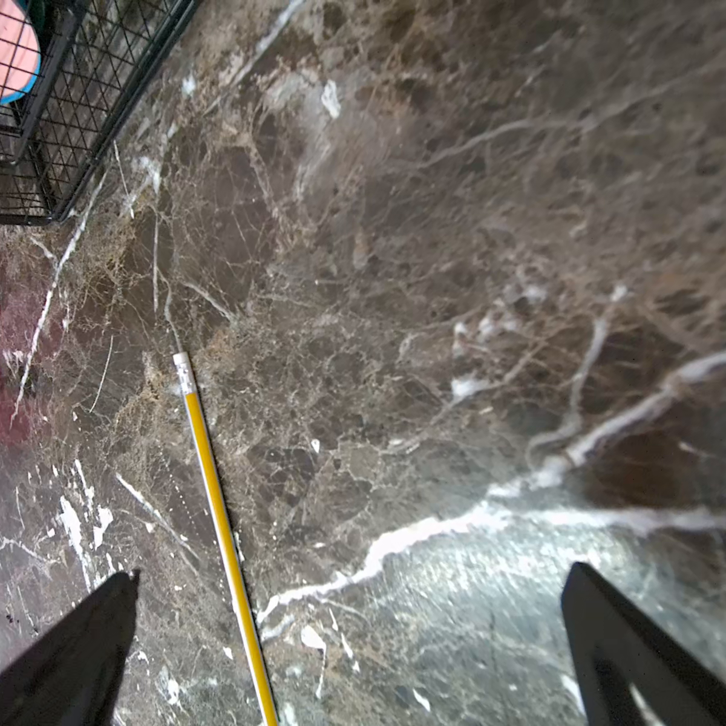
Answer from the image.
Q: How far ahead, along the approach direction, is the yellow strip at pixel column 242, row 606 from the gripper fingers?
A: 3in
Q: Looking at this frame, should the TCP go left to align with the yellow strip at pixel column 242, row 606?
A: yes
